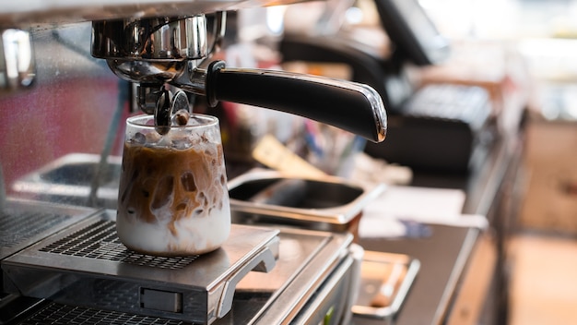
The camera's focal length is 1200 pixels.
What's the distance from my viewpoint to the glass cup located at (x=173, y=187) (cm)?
82.7
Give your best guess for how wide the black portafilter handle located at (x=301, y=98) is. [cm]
2.7
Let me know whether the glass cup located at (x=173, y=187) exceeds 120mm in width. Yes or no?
no
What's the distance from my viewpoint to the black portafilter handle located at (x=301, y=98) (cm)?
81.0
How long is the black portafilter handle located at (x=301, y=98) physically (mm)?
122
